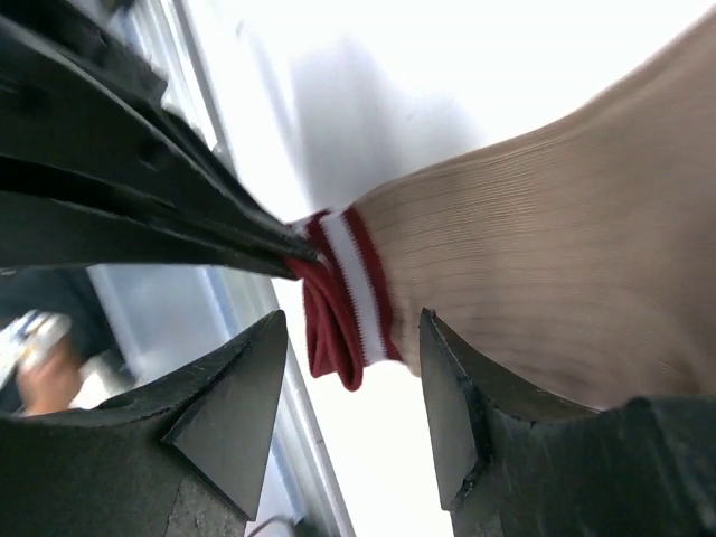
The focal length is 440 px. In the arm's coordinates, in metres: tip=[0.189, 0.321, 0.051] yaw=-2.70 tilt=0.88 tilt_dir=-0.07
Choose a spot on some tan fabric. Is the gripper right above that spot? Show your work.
Tan fabric: pixel (557, 243)
Spot straight below the gripper: (421, 283)
Offset right in the picture: about 0.047 m
Offset up in the picture: about 0.031 m
Picture right, in the arm's axes = (cos(yaw), sin(yaw)) = (cos(-2.70), sin(-2.70)) = (-0.904, -0.427)
Picture up, in the arm's axes = (-sin(yaw), cos(yaw)) = (0.427, -0.904)
Move = offset right * picture right + offset up * picture up = 0.047 * (-0.904, -0.427) + 0.031 * (0.427, -0.904) = (-0.029, -0.048) m
New position = tip + move = (0.189, 0.321) + (-0.029, -0.048) = (0.160, 0.273) m
Distance to move = sqrt((-0.029)^2 + (-0.048)^2) = 0.056 m
Lined up (within 0.02 m)? 0.056 >= 0.02, so no
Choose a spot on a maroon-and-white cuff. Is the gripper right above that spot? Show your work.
Maroon-and-white cuff: pixel (347, 301)
Spot straight below the gripper: (421, 283)
Offset right in the picture: about -0.023 m
Offset up in the picture: about -0.011 m
Picture right, in the arm's axes = (cos(yaw), sin(yaw)) = (cos(-2.70), sin(-2.70)) = (-0.904, -0.427)
Picture up, in the arm's axes = (-sin(yaw), cos(yaw)) = (0.427, -0.904)
Move = offset right * picture right + offset up * picture up = -0.023 * (-0.904, -0.427) + (-0.011) * (0.427, -0.904) = (0.016, 0.020) m
New position = tip + move = (0.189, 0.321) + (0.016, 0.020) = (0.205, 0.341) m
Distance to move = sqrt(0.016^2 + 0.020^2) = 0.026 m
Lined up (within 0.02 m)? 0.026 >= 0.02, so no
